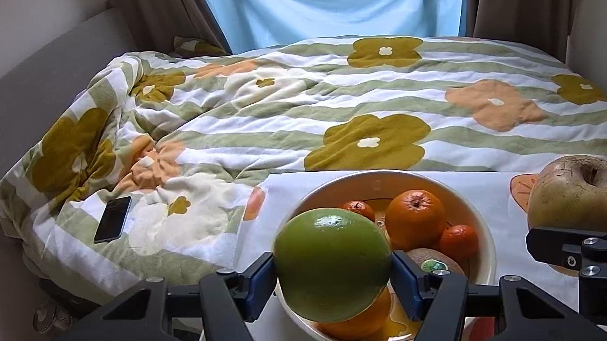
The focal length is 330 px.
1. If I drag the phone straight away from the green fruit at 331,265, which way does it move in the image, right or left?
left
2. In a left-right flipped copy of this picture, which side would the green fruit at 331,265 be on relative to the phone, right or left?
left
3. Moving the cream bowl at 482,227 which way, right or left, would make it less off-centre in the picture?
left
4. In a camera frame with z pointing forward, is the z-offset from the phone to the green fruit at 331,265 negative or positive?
negative
